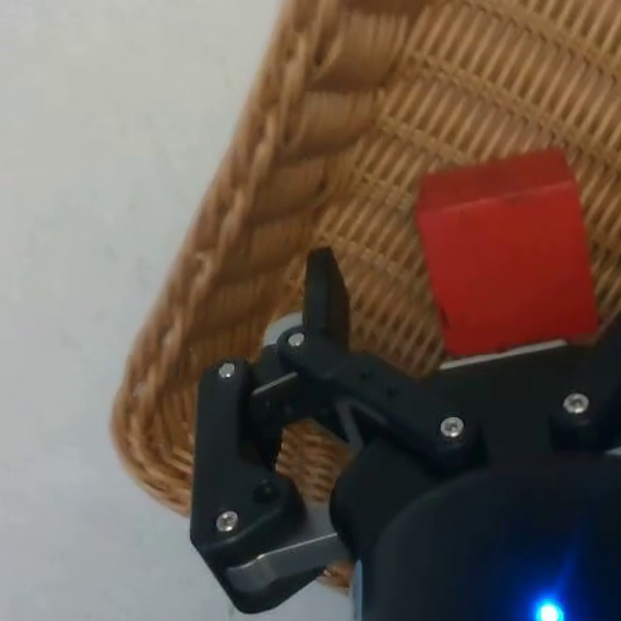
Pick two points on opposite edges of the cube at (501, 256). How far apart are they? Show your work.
Real size ≈ 4.9 cm
Endpoints: (429, 271), (586, 239)
Size in pixels = √((586 - 429)² + (271 - 239)²) = 160 px
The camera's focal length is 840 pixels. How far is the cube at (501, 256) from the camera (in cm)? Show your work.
Depth = focal length · real size / size in pixels = 840 · 4.9 / 160 = 25.7 cm
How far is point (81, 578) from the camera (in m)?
0.413
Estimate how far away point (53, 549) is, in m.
0.407
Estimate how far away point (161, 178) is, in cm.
32.6
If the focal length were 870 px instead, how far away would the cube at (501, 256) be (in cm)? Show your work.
Depth = focal length · real size / size in pixels = 870 · 4.9 / 160 = 26.6 cm
